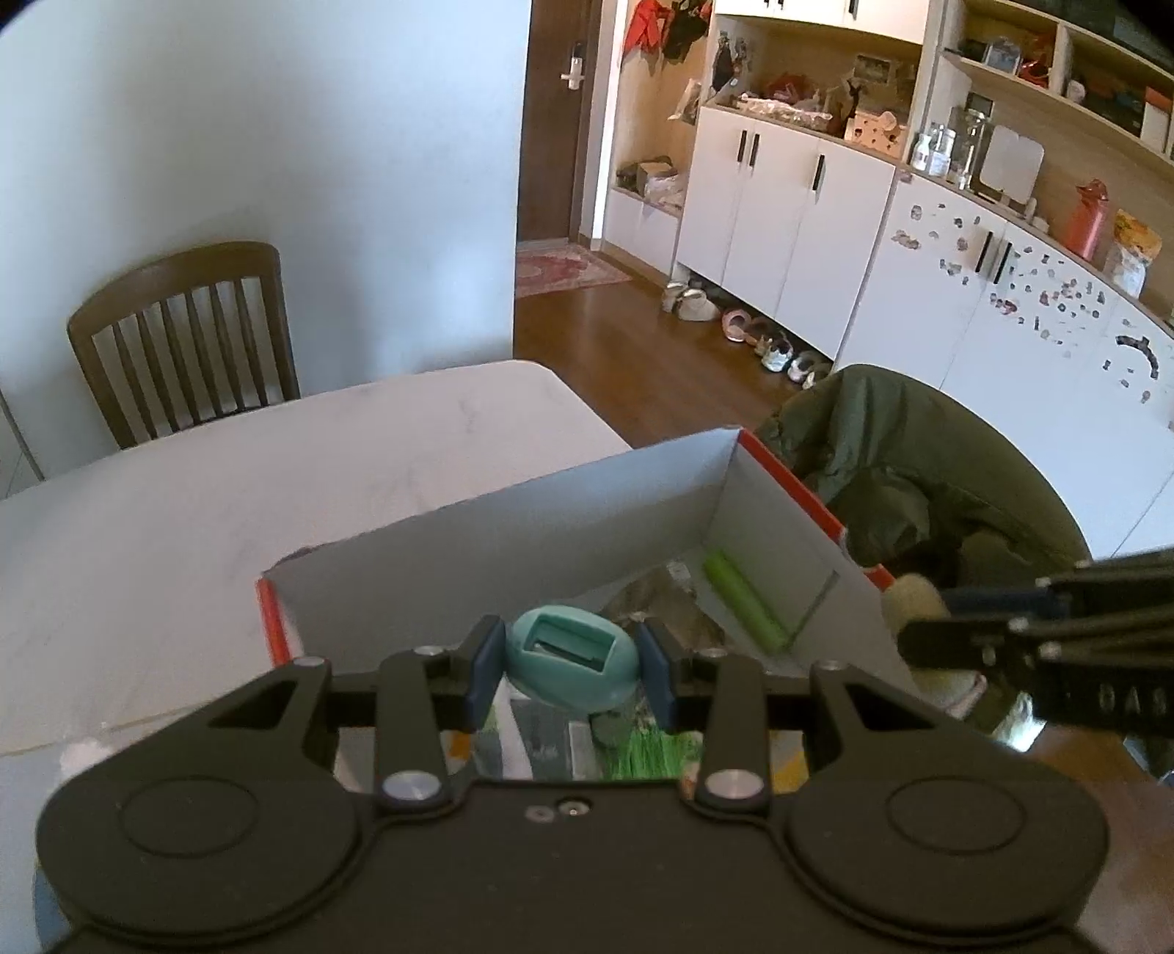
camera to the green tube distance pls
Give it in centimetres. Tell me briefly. It's roughly 35.9 cm from the lens.
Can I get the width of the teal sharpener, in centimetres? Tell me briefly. Best guess: 3.6 cm.
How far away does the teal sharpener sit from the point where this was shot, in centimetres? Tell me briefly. I'd say 14.0 cm.
